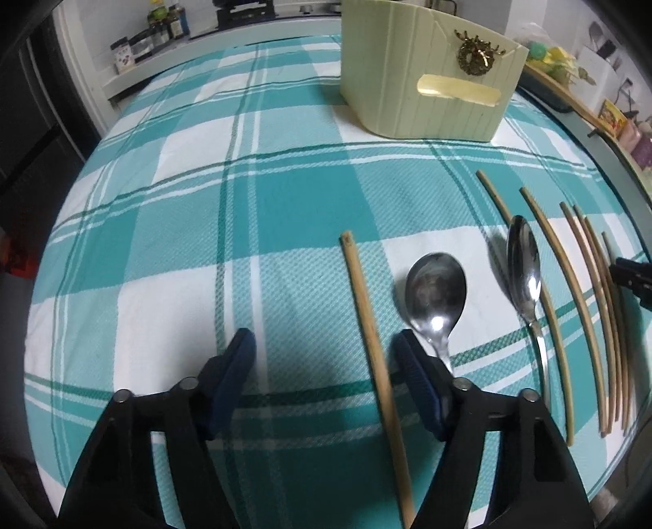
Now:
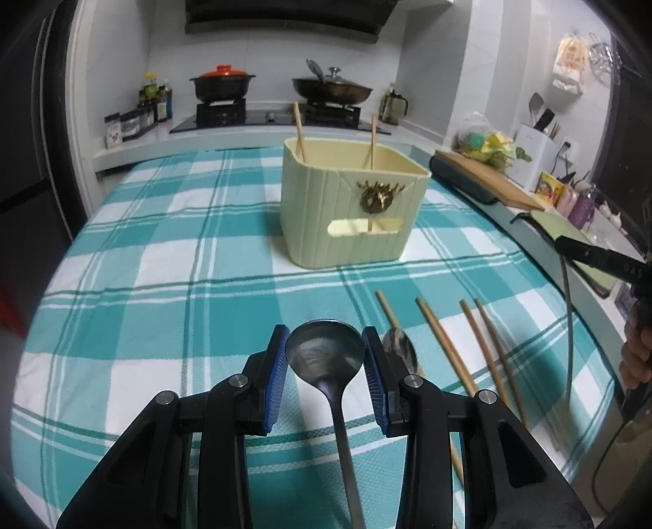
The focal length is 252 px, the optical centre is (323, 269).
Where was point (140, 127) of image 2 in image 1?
[154, 45]
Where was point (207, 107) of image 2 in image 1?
[228, 13]
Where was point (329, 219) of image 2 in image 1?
[420, 71]
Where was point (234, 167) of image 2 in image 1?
[271, 54]
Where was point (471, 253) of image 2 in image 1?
[557, 156]
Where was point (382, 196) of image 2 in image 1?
[483, 54]
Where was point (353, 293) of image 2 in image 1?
[452, 170]
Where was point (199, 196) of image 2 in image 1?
[232, 81]
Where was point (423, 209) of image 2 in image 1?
hidden
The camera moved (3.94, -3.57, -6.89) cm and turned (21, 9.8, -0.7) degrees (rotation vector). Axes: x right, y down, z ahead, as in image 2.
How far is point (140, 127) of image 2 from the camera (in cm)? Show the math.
In image 1: (154, 45)
Lens distortion: too large to triangulate
Depth by eye ≈ 59.5 cm
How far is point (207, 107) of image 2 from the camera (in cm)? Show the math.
In image 1: (228, 13)
Lens distortion: too large to triangulate
Depth by eye ≈ 67.9 cm
